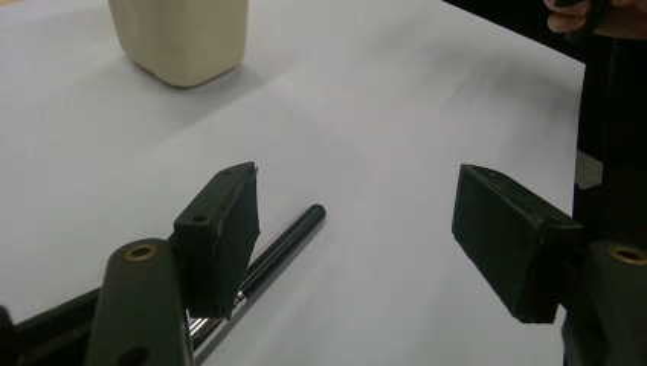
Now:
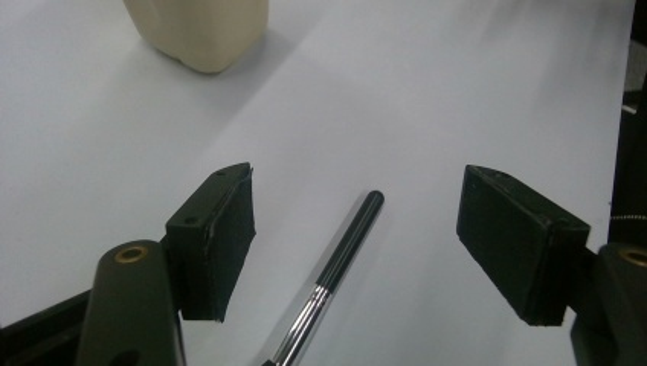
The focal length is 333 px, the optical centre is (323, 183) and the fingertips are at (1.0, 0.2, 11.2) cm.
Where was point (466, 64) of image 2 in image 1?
[430, 117]
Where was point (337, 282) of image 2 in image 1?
[255, 289]
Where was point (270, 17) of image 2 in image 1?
[246, 56]
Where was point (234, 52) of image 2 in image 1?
[204, 70]
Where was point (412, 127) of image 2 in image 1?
[366, 158]
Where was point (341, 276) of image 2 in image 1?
[260, 284]
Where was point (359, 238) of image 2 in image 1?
[289, 248]
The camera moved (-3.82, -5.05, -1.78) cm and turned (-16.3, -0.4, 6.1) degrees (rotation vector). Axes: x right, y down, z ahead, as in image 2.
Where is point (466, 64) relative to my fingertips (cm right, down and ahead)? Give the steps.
Match in image 1: (430, 117)
Lens distortion: small
Without the rotation = (430, 117) rotated by (16.3, 0.4, -6.1) degrees = (431, -4)
Parallax in y = -4 − 64 = -68 px
Pixels from centre = -4 − 183 = -187 px
Depth = (focal length × move down − pixels from centre × move ahead) / parallax = (333 × (-5.05) − (-187) × (-1.78)) / (-68) = (-1681.65 − 332.86) / (-68) = -2014.51 / (-68) = 29.6 cm
Right of the camera = (x − centre x) × depth / focal length = (466 − 323) × 29.6 / 333 = 12.7 cm
Down from the camera = (y − centre y) × depth / focal length = (64 − 183) × 29.6 / 333 = -10.6 cm
From the fingertips = (right, down, depth) − fingertips = (12.7, -10.6, 29.6) − (1.0, 0.2, 11.2) = (11.7, -10.8, 18.4) cm
Would closing now pinch that exact spot? no
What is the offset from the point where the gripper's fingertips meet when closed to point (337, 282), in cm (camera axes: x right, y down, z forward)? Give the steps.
Match in image 1: (255, 289)
Lens distortion: small
Without the rotation = (255, 289) rotated by (16.3, 0.4, -6.1) degrees = (267, 197)
Parallax in y = 197 − 282 = -85 px
Pixels from centre = 197 − 183 = 14 px
Depth = (focal length × move down − pixels from centre × move ahead) / parallax = (333 × (-5.05) − 14 × (-1.78)) / (-85) = (-1681.65 − (-24.92)) / (-85) = -1656.73 / (-85) = 19.5 cm
Right of the camera = (x − centre x) × depth / focal length = (337 − 323) × 19.5 / 333 = 0.8 cm
Down from the camera = (y − centre y) × depth / focal length = (282 − 183) × 19.5 / 333 = 5.8 cm
From the fingertips = (right, down, depth) − fingertips = (0.8, 5.8, 19.5) − (1.0, 0.2, 11.2) = (-0.2, 5.6, 8.3) cm
Would closing now pinch that exact spot? no
